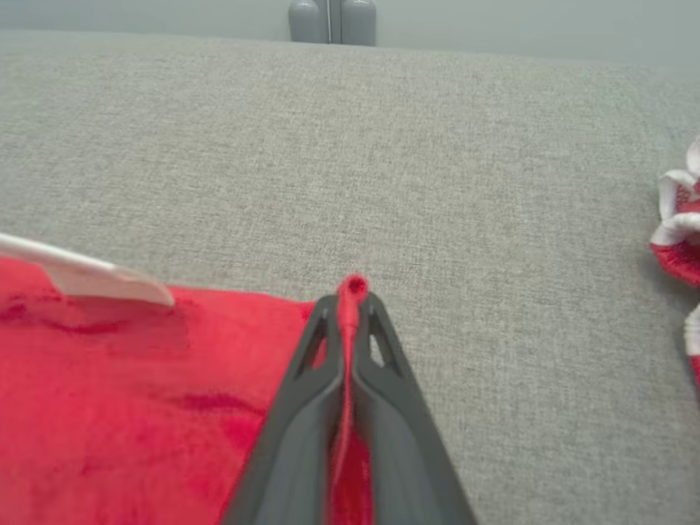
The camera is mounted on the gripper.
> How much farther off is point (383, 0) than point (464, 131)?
285 millimetres.
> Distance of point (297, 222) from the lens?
180 millimetres.
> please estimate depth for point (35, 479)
121 millimetres.
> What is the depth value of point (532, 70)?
252 millimetres.
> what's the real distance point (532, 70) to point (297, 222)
163 millimetres.
